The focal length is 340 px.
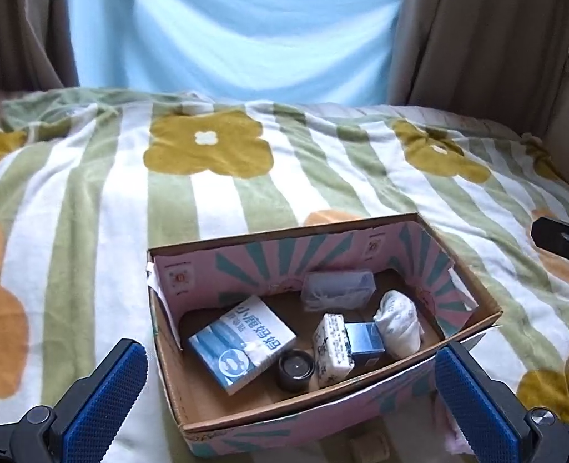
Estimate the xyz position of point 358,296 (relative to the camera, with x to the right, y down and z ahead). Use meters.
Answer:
(0.084, 0.074, 0.380)

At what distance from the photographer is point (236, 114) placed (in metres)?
0.730

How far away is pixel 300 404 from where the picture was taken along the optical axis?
21.2cm

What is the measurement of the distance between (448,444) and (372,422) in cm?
8.4

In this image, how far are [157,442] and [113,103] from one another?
70.8cm

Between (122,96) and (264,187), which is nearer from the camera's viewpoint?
(264,187)

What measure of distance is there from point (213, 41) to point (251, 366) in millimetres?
976

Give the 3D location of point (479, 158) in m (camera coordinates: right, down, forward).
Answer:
(0.547, -0.212, 0.838)

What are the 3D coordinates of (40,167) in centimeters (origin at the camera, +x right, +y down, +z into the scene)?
(-38.0, -10.4, 42.8)

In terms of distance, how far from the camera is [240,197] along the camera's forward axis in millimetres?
513

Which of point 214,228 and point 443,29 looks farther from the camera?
point 443,29

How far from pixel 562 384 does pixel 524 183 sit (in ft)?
1.922

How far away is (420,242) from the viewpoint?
0.400m

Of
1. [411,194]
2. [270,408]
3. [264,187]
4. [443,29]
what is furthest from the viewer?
[443,29]

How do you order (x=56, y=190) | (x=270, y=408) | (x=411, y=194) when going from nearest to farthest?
(x=270, y=408) → (x=56, y=190) → (x=411, y=194)

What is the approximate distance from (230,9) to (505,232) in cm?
95.3

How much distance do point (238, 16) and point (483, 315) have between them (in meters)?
1.018

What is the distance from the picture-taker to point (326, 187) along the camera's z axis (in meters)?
0.594

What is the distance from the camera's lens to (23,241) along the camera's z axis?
339 millimetres

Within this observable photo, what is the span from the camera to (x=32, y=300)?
30.6 cm

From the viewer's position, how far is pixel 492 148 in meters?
0.895

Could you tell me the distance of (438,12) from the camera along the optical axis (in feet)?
2.703

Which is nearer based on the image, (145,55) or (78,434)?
(78,434)
